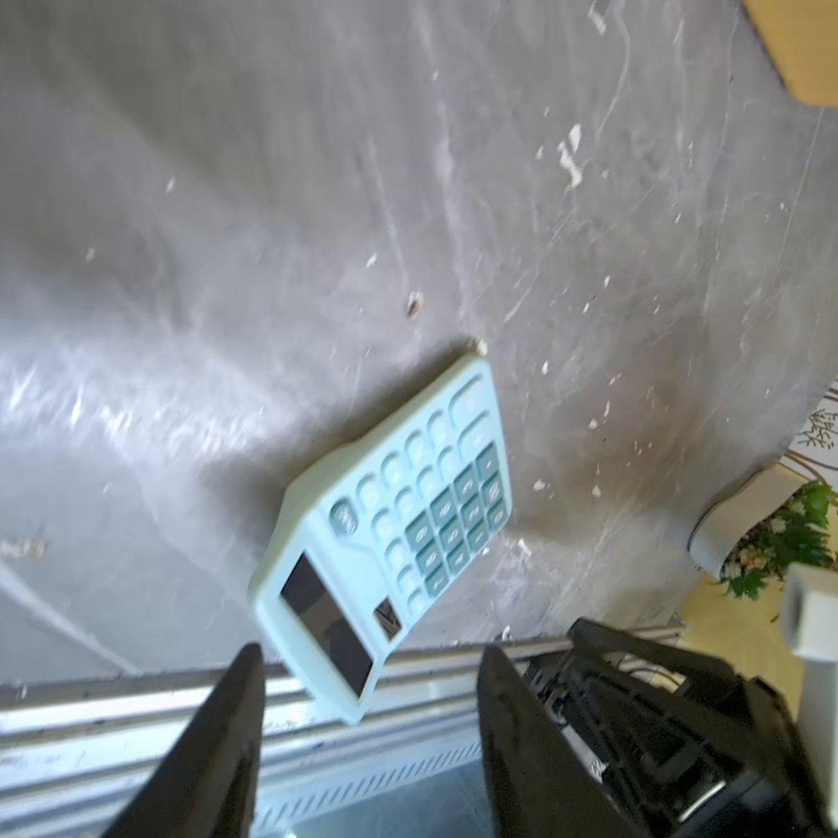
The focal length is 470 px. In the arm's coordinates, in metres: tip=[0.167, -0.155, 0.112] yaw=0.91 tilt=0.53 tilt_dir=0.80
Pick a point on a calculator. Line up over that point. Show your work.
Calculator: at (395, 510)
Going straight down, the gripper lands at: (220, 420)
Gap right in the picture ≈ 0.065 m
Gap up in the picture ≈ -0.054 m
Picture right, in the arm's axes = (cos(yaw), sin(yaw)) = (cos(0.91), sin(0.91)) = (0.614, 0.790)
Picture up, in the arm's axes = (-sin(yaw), cos(yaw)) = (-0.790, 0.614)
Move = gap right × picture right + gap up × picture up = 0.065 × (0.614, 0.790) + (-0.054) × (-0.790, 0.614) = (0.083, 0.018) m
New position = tip + move = (0.167, -0.155) + (0.083, 0.018) = (0.250, -0.137) m
Length of the move = √(0.083² + 0.018²) = 0.085 m
Lined up already (within 0.02 m)? 0.085 ≥ 0.02, so no
